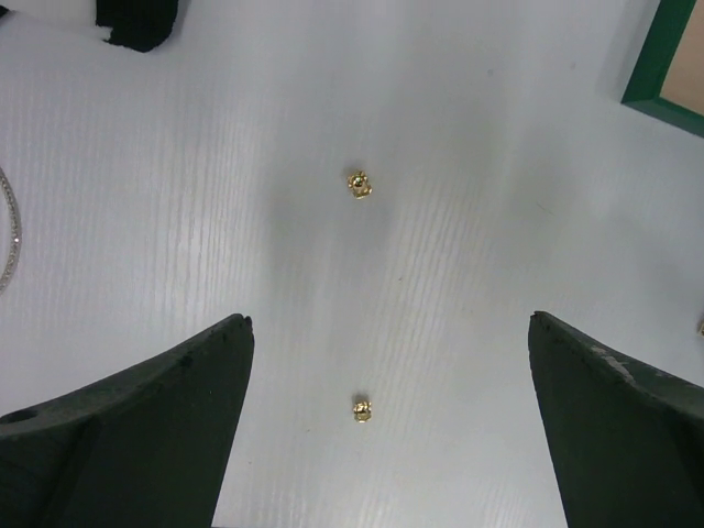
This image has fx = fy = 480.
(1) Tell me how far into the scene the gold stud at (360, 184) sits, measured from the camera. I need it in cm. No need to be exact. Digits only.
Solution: 23
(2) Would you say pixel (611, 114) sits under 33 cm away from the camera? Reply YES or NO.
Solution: YES
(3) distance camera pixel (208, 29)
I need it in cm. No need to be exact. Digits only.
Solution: 21
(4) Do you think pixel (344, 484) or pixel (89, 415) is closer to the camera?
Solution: pixel (89, 415)
